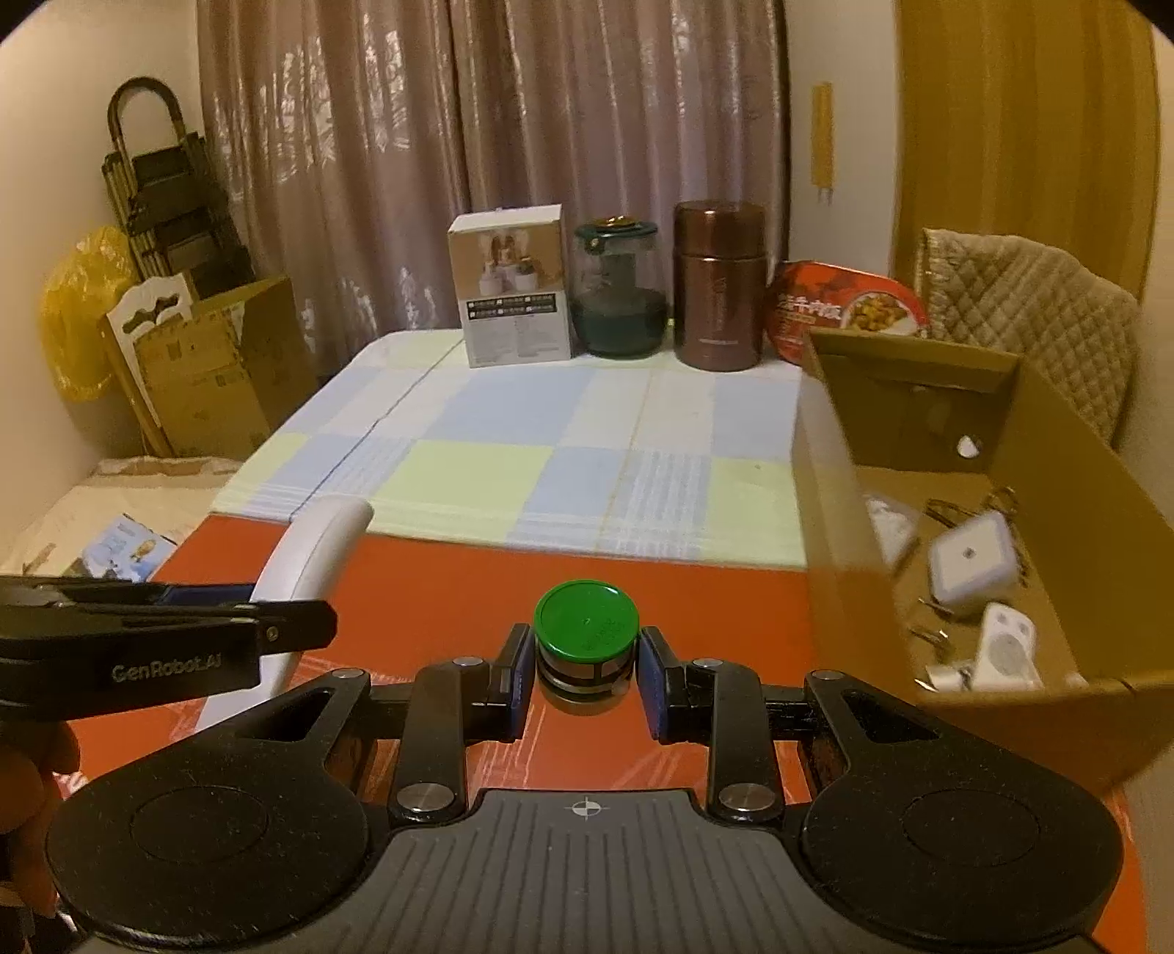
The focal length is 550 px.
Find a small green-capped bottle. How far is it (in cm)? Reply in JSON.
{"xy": [585, 635], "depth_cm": 13.4}
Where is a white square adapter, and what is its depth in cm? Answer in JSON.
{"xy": [969, 569], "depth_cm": 30.1}
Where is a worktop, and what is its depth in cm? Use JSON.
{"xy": [514, 456], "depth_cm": 51.6}
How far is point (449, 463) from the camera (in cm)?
51.5
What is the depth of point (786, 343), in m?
0.620
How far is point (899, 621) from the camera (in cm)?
17.0
